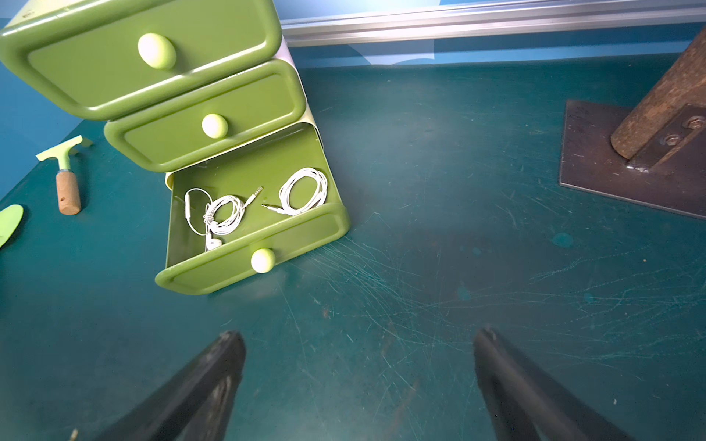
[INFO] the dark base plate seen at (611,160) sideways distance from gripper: 31.4 cm right
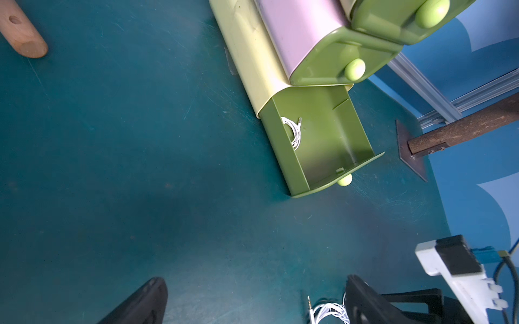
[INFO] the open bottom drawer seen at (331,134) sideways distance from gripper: 14.4 cm right
